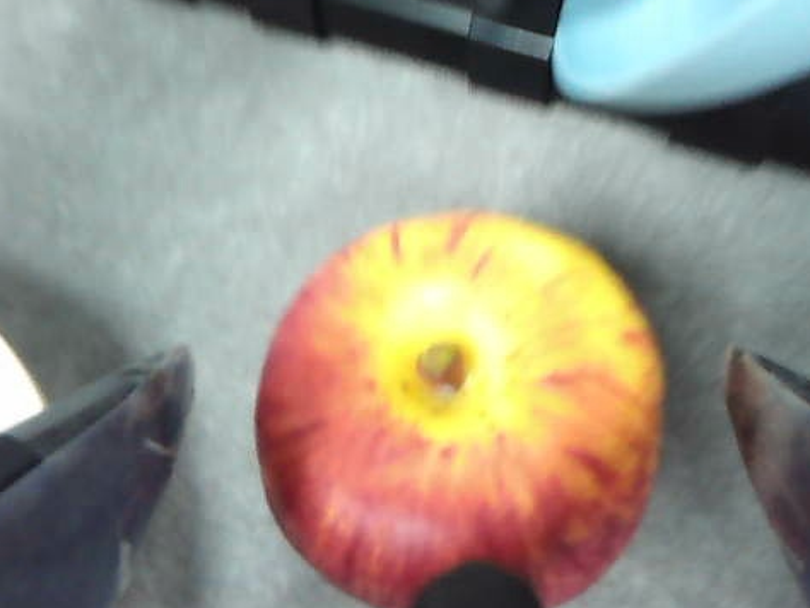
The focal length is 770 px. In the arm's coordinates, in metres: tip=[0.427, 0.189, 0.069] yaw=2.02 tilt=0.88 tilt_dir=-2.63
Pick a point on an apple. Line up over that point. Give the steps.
Apple: pixel (460, 407)
Going straight down, the gripper lands at: (464, 364)
Offset right in the picture ≈ 0.000 m
Offset up in the picture ≈ -0.011 m
Picture right, in the arm's axes = (cos(yaw), sin(yaw)) = (cos(2.02), sin(2.02)) = (-0.434, 0.901)
Picture up, in the arm's axes = (-sin(yaw), cos(yaw)) = (-0.901, -0.434)
Move = offset right × picture right + offset up × picture up = 0.000 × (-0.434, 0.901) + (-0.011) × (-0.901, -0.434) = (0.010, 0.005) m
New position = tip + move = (0.427, 0.189) + (0.010, 0.005) = (0.437, 0.194) m
Distance to move = √(0.010² + 0.005²) = 0.011 m
Lined up before moving (within 0.02 m)? 0.011 < 0.02, so yes
